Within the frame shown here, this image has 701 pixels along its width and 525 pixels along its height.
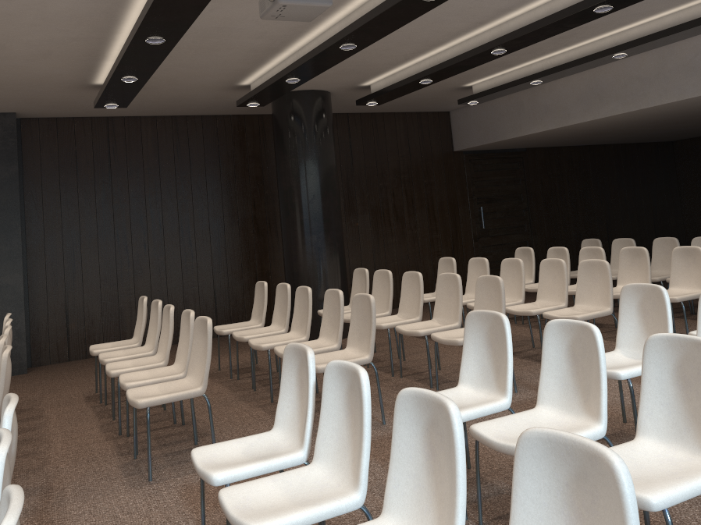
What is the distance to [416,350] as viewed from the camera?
762cm

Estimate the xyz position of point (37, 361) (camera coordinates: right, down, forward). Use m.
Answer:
(-3.91, 1.21, 8.86)

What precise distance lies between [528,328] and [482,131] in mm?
3791

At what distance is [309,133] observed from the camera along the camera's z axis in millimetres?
8503

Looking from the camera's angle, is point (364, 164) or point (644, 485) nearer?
point (644, 485)

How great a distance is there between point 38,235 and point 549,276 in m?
6.27

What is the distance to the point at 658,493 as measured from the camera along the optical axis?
2.42 m

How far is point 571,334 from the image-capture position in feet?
11.0

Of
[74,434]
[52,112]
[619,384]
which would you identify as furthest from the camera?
[52,112]

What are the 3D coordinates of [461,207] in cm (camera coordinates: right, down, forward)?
(189, -93, 1163)

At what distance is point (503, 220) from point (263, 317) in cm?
612

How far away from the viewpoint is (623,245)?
9021 millimetres

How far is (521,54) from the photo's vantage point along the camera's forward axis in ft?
24.7

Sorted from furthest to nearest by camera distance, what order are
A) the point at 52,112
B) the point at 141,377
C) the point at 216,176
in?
the point at 216,176 → the point at 52,112 → the point at 141,377

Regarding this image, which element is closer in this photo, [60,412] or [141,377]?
[141,377]

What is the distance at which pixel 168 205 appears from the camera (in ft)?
31.1

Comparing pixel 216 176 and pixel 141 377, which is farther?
pixel 216 176

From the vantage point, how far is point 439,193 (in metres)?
11.4

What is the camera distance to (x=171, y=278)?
31.3 ft

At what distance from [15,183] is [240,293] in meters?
3.32

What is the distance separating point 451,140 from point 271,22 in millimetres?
6552

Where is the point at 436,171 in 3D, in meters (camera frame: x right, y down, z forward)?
(1.45, -1.53, 11.41)

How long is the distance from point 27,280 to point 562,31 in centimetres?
703
